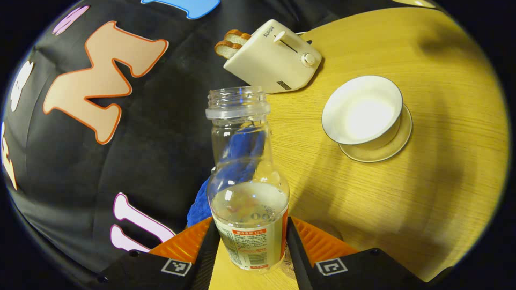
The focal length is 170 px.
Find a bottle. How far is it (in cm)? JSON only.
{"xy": [247, 189], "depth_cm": 9.4}
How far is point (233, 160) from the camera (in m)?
0.09
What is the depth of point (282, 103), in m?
0.38
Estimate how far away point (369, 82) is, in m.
0.14
